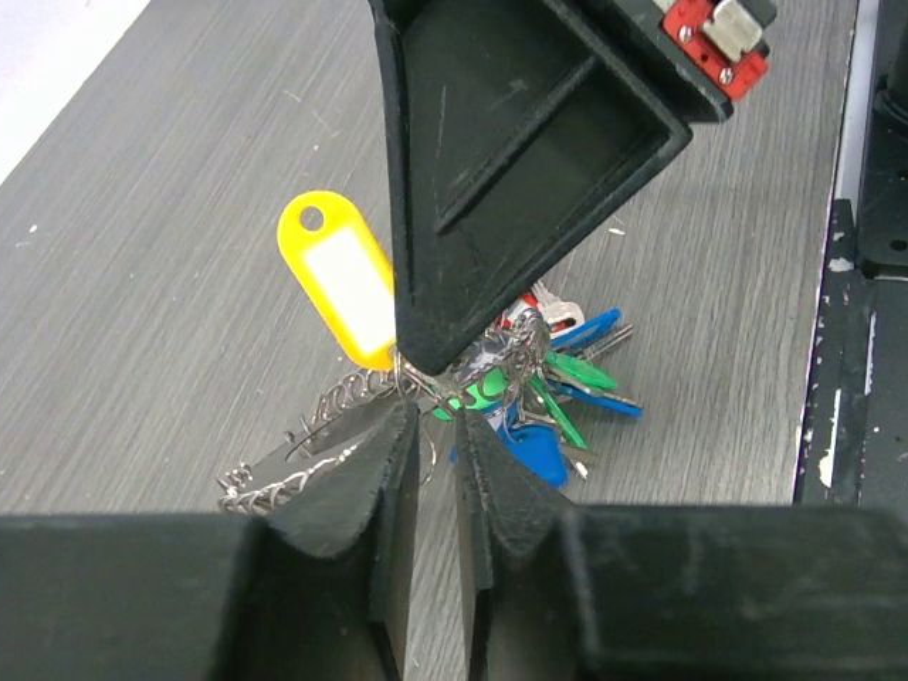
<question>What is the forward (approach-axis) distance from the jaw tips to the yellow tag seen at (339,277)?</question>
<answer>2.9 centimeters</answer>
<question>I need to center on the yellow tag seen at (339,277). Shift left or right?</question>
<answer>left</answer>
